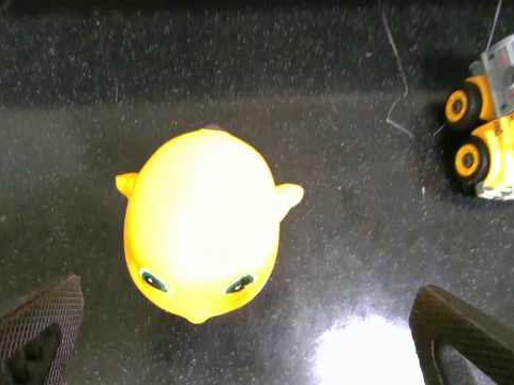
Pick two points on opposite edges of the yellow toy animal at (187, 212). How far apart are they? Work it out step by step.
Physical size ≈ 5.8 cm
Edges: (139, 173), (267, 277)
Size in pixels = √((267 - 139)² + (277 - 173)²) = 165 px
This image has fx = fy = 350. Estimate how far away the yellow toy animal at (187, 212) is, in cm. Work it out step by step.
Depth = focal length · physical size / size in pixels = 350 · 5.8 / 165 = 12.3 cm
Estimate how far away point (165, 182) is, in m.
0.115
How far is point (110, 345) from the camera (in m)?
0.224
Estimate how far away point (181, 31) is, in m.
0.288
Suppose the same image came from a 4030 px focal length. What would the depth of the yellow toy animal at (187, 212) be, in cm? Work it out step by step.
Depth = focal length · physical size / size in pixels = 4030 · 5.8 / 165 = 141.7 cm
